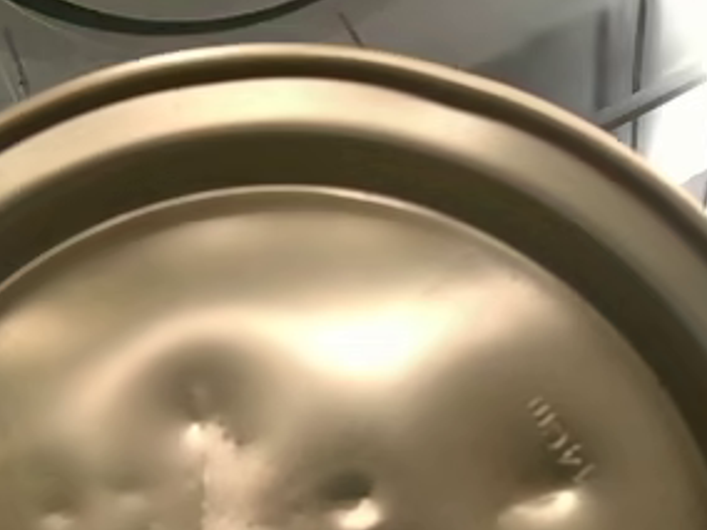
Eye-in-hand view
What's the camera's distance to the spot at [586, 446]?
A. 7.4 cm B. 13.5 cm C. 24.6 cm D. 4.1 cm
B.
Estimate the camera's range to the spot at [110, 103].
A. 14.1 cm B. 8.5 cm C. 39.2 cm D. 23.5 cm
A.
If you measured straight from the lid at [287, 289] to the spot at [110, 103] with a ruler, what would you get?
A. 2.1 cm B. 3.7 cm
B.
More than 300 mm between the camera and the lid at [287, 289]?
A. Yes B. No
B.
